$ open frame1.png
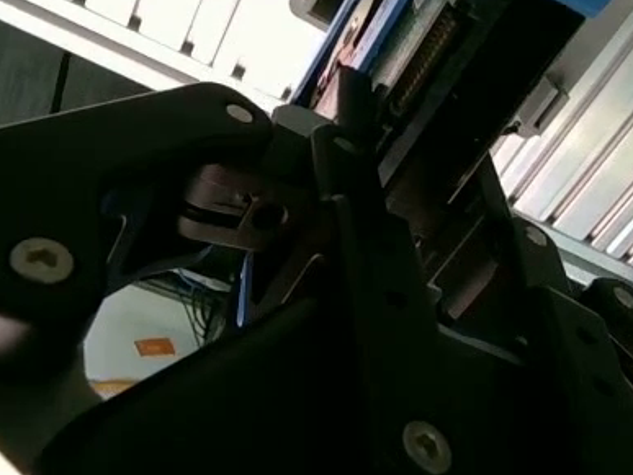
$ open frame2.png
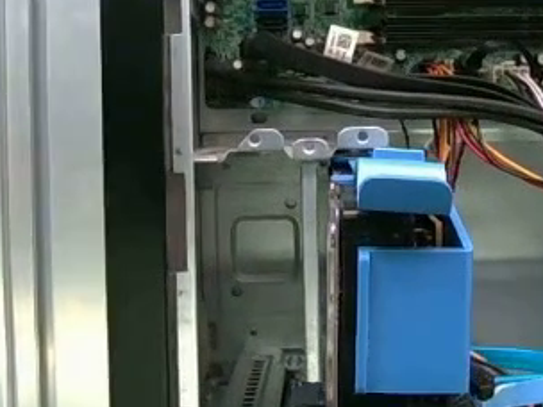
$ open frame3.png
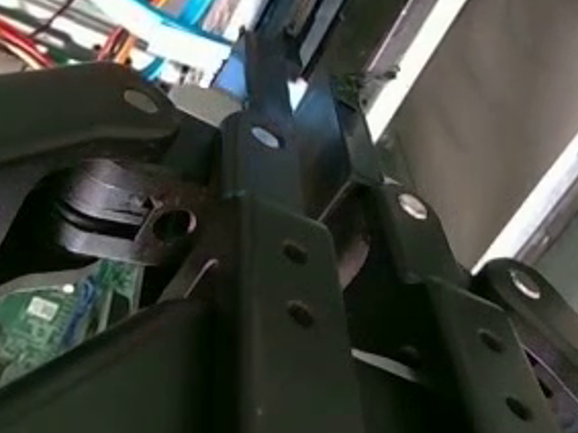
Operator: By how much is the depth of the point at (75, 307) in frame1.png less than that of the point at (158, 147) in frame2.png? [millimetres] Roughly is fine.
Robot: 154 mm.
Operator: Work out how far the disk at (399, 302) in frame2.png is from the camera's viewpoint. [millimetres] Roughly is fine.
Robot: ~123 mm.
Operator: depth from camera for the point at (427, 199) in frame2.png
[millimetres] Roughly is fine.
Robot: ~123 mm.
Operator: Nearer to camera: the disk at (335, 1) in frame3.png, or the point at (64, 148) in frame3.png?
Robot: The point at (64, 148) in frame3.png.
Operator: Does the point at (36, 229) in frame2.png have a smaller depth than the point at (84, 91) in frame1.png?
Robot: Yes.
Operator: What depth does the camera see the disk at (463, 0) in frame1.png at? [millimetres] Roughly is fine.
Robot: ~120 mm.
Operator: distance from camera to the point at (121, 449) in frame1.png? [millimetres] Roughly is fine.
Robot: ~63 mm.
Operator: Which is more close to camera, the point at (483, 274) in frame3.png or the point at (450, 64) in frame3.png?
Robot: The point at (483, 274) in frame3.png.
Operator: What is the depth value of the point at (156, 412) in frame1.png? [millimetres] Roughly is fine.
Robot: ~67 mm.
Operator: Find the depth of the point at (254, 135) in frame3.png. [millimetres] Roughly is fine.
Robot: ~121 mm.
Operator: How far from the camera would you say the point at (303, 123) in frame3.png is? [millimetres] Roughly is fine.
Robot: ~155 mm.
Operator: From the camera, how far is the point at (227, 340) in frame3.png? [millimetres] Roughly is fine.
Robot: ~81 mm.
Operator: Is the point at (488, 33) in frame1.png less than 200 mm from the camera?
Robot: Yes.
